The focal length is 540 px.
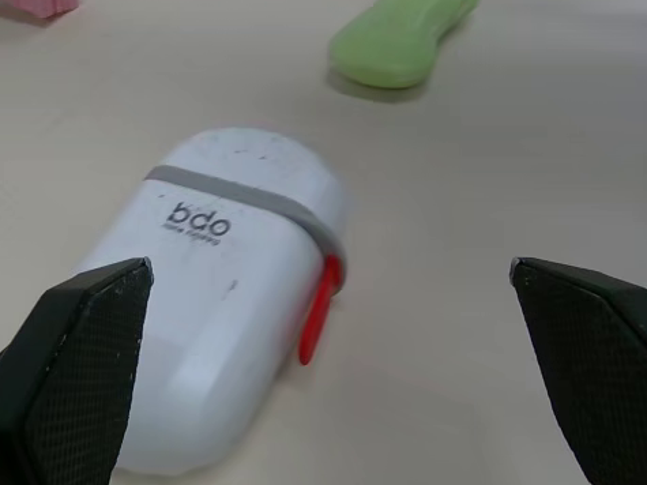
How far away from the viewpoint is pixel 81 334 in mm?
68

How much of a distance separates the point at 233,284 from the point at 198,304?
0.011 m

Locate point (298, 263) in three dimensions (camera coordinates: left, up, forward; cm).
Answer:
(0.7, -0.6, 15.2)

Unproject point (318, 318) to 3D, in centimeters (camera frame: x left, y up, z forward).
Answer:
(0.2, -2.2, 15.4)

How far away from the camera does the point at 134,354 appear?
0.091m

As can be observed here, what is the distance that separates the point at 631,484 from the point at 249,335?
8.9 centimetres

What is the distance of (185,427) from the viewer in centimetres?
12.5

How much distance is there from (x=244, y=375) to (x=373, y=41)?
15.6 centimetres

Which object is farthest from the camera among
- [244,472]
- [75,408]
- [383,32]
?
[383,32]

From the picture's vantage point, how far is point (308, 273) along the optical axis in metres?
0.155

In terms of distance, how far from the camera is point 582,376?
0.271ft

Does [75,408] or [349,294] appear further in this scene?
[349,294]

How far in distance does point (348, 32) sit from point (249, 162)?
0.328 ft

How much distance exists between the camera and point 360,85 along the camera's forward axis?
24.7cm

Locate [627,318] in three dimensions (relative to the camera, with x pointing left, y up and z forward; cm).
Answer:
(-4.1, -1.0, 7.3)

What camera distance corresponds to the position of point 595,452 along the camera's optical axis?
0.079 m

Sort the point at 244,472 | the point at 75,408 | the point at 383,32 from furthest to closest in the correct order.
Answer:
the point at 383,32 > the point at 244,472 > the point at 75,408

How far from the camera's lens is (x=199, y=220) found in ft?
0.510

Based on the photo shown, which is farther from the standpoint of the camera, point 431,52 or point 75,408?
point 431,52

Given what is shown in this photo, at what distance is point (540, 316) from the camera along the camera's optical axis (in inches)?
3.83

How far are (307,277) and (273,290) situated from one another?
0.044 ft

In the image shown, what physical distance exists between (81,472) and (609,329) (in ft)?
0.243
